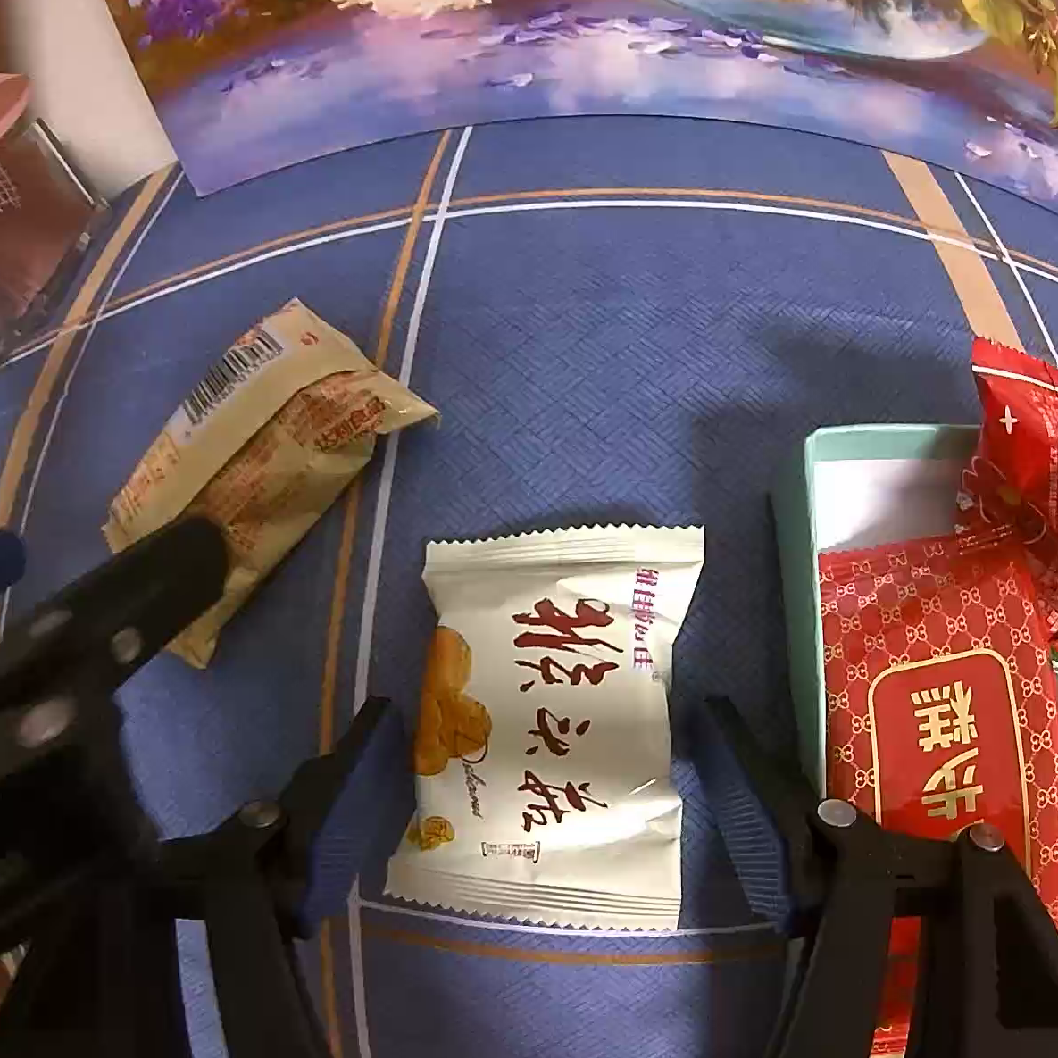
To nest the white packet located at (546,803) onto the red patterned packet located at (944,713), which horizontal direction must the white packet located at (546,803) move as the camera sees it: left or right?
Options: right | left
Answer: right
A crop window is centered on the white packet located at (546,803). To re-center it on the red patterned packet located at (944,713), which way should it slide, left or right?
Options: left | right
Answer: right
